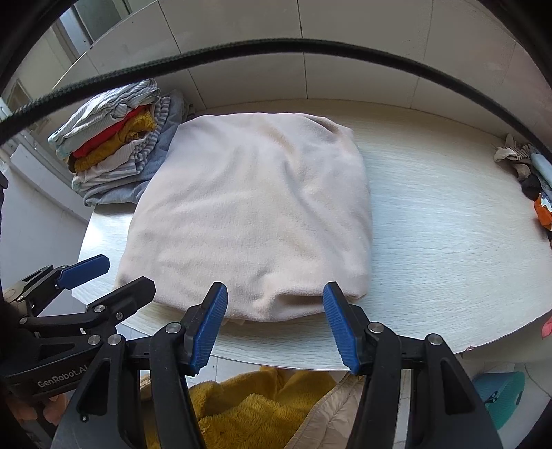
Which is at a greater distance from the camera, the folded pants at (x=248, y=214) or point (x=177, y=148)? Point (x=177, y=148).
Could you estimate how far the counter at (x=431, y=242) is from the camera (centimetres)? About 20.5 centimetres.
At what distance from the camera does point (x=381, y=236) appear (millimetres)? About 218 millimetres.
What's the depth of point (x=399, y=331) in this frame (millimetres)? About 175 millimetres.
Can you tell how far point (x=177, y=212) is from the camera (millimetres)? About 194 millimetres.
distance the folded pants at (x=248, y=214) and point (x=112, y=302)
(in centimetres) About 13.1 centimetres.
